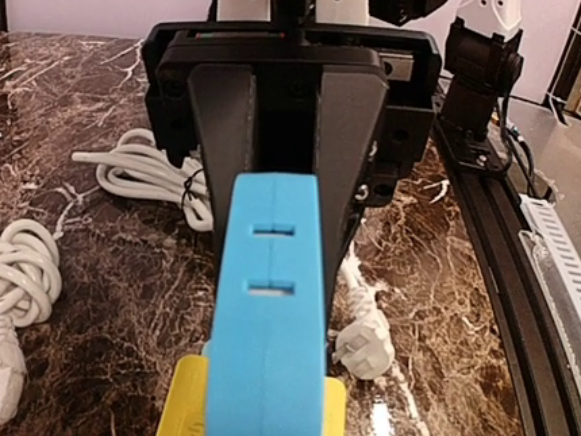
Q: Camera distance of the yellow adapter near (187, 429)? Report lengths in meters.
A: 0.130 meters.
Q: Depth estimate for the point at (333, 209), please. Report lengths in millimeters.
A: 114 millimeters.
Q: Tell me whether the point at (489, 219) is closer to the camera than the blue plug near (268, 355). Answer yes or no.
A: No.
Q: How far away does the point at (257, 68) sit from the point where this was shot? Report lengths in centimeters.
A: 13.3 centimeters.
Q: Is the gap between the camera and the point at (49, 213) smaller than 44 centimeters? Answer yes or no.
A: Yes.
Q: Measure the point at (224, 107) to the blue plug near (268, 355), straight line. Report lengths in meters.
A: 0.082 meters.
